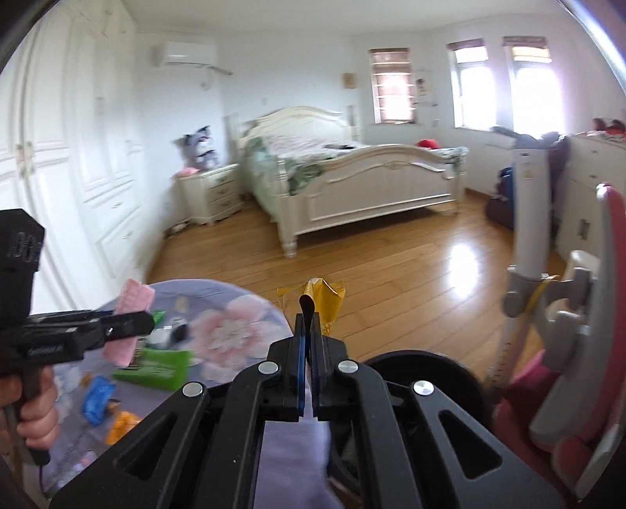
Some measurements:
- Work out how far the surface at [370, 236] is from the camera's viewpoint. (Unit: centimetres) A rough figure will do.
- 182cm.
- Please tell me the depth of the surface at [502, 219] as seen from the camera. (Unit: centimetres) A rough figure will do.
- 173cm.
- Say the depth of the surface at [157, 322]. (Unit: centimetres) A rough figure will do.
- 35cm.
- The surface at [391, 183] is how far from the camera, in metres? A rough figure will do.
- 1.73m.
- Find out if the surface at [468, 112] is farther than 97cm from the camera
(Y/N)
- Y.
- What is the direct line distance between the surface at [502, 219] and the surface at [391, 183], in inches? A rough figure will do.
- 49in.
